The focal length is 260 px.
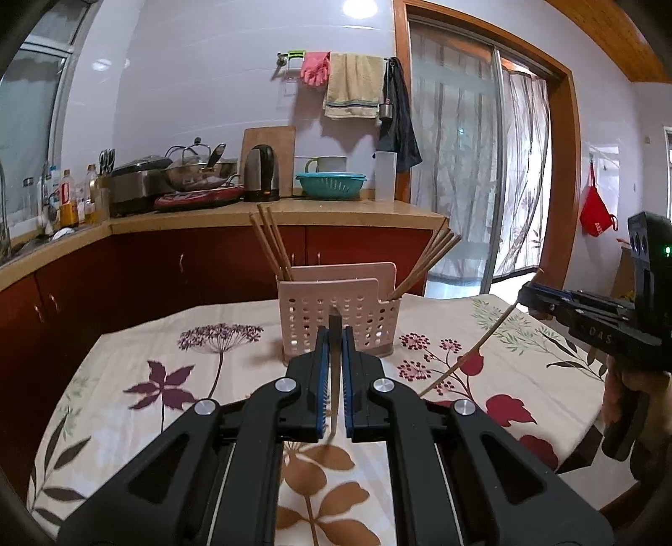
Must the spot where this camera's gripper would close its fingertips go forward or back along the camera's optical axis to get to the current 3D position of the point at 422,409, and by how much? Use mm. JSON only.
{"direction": "back", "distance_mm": 63}

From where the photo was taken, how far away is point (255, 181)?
92.0 centimetres

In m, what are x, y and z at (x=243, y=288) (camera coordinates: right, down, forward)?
(-0.280, 0.053, 0.761)

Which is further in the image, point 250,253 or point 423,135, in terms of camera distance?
point 423,135

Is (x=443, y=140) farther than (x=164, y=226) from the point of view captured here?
Yes

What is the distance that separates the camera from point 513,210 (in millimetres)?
1566

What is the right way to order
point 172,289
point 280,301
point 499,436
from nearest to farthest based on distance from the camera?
point 499,436, point 280,301, point 172,289

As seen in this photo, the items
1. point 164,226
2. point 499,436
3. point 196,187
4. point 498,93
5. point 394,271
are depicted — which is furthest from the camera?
point 498,93

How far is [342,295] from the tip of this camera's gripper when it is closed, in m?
0.220

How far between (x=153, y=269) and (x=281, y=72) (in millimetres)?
1080

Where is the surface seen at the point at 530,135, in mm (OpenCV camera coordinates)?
(1484, -1034, 1342)

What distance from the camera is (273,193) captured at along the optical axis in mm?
961

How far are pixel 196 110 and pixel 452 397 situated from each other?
1.535 meters

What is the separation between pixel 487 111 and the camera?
125.9 cm

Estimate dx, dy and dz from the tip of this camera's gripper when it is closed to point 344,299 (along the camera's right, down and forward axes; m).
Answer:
(0.013, 0.003, 0.223)

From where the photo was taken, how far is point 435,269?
159.4 cm

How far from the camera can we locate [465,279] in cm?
160.7

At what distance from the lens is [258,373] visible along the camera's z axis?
363 millimetres

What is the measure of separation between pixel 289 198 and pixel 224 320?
0.697m

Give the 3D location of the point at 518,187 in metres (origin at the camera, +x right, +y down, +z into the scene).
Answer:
(1.360, -0.627, 1.500)

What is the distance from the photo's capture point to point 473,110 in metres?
1.267

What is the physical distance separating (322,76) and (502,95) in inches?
47.55

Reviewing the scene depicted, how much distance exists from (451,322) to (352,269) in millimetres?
274

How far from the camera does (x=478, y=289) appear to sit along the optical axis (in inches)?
63.98

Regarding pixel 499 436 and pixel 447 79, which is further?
pixel 447 79

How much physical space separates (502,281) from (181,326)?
2.092m

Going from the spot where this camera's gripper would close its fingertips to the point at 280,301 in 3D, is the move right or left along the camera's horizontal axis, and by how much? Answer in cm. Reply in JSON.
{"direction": "left", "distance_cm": 7.3}
